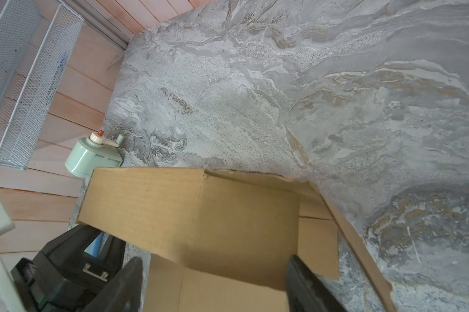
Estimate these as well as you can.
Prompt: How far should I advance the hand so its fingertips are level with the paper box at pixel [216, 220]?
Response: 1.7cm

